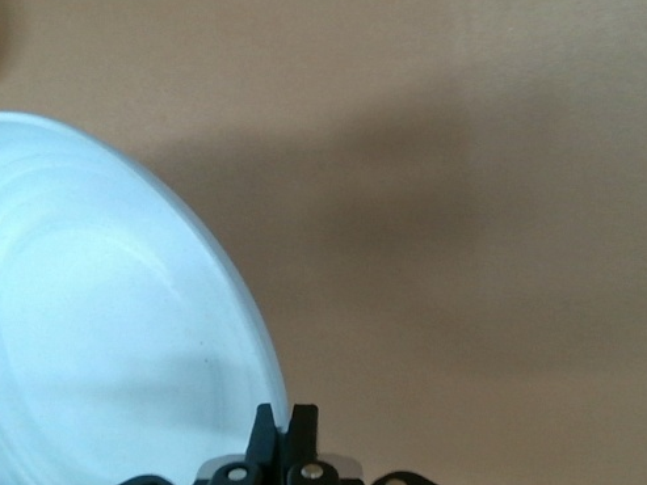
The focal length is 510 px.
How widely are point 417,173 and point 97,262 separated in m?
0.213

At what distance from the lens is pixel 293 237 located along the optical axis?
1.223 feet

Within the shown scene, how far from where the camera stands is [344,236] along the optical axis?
1.184 ft

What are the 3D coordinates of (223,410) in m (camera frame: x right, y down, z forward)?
(-0.036, 0.061, 0.182)

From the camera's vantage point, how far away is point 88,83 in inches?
15.19

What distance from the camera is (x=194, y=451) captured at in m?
0.192

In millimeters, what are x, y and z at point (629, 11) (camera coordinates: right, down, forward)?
(167, -126, 277)

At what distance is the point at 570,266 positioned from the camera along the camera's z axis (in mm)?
322

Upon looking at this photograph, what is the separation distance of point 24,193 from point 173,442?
0.111 metres

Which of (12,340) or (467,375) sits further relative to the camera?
(467,375)

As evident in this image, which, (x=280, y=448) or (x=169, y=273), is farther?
(x=169, y=273)

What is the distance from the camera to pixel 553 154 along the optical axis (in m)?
0.308

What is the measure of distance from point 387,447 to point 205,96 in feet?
0.989

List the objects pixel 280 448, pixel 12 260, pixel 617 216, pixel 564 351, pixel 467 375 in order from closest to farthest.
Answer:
pixel 280 448 → pixel 12 260 → pixel 617 216 → pixel 564 351 → pixel 467 375

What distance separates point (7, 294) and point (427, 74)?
0.842 ft

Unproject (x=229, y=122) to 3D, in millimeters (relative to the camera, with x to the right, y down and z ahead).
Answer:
(-67, -86, 362)

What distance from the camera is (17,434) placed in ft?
0.733

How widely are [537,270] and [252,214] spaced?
0.660ft

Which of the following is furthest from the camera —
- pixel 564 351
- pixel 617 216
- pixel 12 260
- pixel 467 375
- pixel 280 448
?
pixel 467 375

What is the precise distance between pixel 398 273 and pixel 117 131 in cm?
23.9

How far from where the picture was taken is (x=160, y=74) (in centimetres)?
36.7

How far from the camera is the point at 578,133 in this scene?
0.988 feet

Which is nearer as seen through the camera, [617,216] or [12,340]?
[12,340]
